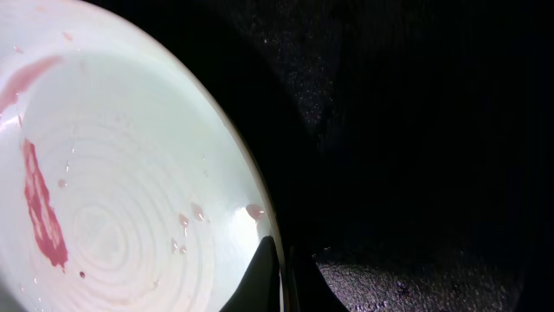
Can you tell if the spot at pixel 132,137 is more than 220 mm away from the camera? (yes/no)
No.

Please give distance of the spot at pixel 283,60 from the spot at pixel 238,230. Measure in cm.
6.0 cm.

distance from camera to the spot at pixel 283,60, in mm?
89 mm.

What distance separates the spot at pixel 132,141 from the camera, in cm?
10.8 cm.

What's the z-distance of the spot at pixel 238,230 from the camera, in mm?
101 mm.

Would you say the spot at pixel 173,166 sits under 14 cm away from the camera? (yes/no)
Yes.

